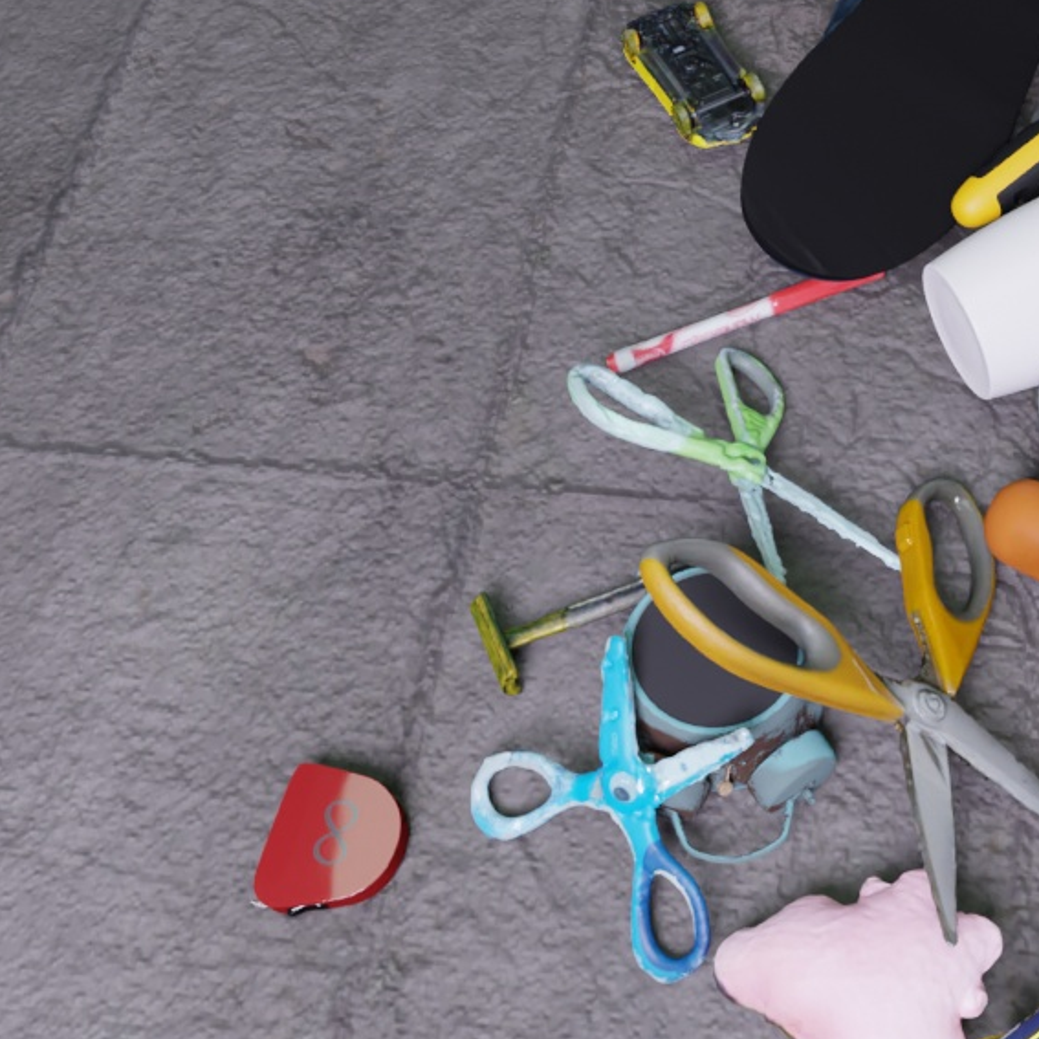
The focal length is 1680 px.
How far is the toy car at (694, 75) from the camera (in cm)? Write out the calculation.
Edges: (652, 11), (744, 140)
True size across the view ≈ 8.3 cm
Size in pixels = √((744 - 652)² + (140 - 11)²) = 158 px
Depth = focal length · true size / size in pixels = 1680 · 8.3 / 158 = 88.3 cm
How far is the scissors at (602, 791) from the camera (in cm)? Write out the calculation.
Edges: (479, 766), (705, 959)
True size across the view ≈ 11.5 cm
Size in pixels = √((705 - 479)² + (959 - 766)²) = 297 px
Depth = focal length · true size / size in pixels = 1680 · 11.5 / 297 = 65.1 cm
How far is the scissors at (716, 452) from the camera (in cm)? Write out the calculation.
Edges: (568, 371), (900, 567)
True size across the view ≈ 16.6 cm
Size in pixels = √((900 - 568)² + (567 - 371)²) = 386 px
Depth = focal length · true size / size in pixels = 1680 · 16.6 / 386 = 72.2 cm
